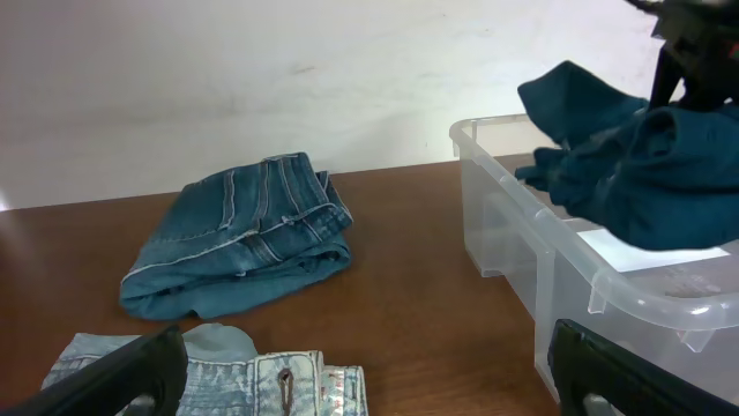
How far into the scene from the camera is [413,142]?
611 millimetres

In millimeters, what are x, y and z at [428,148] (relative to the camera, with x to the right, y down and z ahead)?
(95, -99, 619)

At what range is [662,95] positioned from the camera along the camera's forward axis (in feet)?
0.88

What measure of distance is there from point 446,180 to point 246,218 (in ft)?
0.98

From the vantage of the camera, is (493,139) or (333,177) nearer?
(493,139)

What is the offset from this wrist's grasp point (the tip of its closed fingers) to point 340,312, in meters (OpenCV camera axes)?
(-0.028, 0.061, 0.249)

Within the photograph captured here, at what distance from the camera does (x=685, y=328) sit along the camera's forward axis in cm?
15.3

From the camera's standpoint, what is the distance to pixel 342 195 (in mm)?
546

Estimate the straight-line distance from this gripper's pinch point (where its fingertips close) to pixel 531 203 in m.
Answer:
0.17

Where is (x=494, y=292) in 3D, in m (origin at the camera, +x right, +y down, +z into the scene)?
(0.117, 0.080, 0.355)

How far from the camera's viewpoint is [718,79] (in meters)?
0.22

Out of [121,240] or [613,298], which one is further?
[121,240]

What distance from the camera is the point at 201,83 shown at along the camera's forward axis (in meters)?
0.52

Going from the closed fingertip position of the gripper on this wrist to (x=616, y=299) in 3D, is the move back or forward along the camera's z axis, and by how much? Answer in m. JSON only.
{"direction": "forward", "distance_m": 0.071}

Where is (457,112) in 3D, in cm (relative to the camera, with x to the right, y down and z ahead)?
(13.8, -15.4, 59.8)

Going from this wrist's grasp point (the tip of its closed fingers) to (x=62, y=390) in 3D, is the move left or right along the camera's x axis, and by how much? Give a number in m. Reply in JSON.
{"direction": "left", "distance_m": 0.051}

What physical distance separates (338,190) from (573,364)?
491mm

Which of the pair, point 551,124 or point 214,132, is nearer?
point 551,124

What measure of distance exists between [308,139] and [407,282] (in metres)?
0.31

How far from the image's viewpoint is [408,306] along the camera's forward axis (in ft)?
1.13

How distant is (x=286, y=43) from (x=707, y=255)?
21.67 inches

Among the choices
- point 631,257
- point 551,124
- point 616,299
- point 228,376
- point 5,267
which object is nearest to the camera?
point 616,299

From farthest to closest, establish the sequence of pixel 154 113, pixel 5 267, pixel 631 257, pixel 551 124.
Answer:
1. pixel 154 113
2. pixel 5 267
3. pixel 631 257
4. pixel 551 124

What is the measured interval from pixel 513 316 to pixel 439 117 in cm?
36.1

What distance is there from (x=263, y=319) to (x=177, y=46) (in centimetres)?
38.7

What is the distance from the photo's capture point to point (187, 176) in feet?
1.91

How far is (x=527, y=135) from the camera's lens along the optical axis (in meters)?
0.39
